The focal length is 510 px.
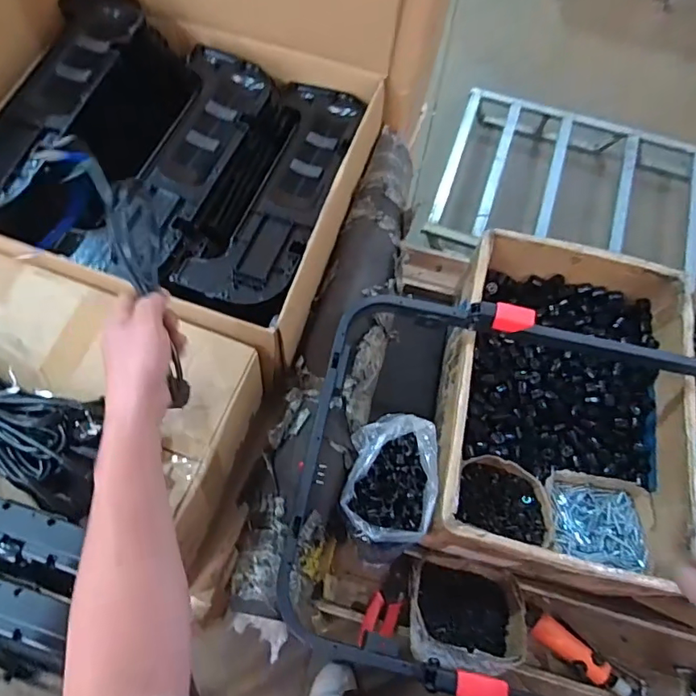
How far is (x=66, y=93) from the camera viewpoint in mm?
791

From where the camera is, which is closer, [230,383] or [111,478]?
[111,478]

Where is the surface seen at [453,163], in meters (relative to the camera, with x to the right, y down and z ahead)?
(0.379, -0.674, 1.988)

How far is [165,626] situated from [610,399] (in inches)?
30.62

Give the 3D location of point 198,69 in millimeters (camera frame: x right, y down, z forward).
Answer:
(-268, -491, 920)

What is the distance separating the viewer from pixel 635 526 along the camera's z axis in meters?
0.827

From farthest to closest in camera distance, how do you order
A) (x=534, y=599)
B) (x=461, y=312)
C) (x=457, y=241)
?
(x=457, y=241)
(x=534, y=599)
(x=461, y=312)

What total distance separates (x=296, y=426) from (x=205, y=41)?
73.7 cm

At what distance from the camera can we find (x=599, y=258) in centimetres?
92.1

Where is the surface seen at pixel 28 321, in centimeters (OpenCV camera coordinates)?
(-44.8, -3.6, 68.5)

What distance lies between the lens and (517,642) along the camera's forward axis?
2.522ft

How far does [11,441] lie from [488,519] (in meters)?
0.682

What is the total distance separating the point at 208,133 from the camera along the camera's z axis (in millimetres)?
870

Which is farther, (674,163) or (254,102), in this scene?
(674,163)

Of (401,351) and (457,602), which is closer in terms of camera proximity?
(457,602)

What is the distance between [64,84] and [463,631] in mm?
1044

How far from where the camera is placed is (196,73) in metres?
0.922

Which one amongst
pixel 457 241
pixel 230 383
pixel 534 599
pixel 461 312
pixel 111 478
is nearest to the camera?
pixel 111 478

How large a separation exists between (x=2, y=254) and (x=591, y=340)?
86.4 centimetres

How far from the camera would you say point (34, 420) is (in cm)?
57.0

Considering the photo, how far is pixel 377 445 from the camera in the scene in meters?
0.723

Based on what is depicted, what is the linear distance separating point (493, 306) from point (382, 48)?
18.80 inches

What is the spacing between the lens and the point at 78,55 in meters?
0.820
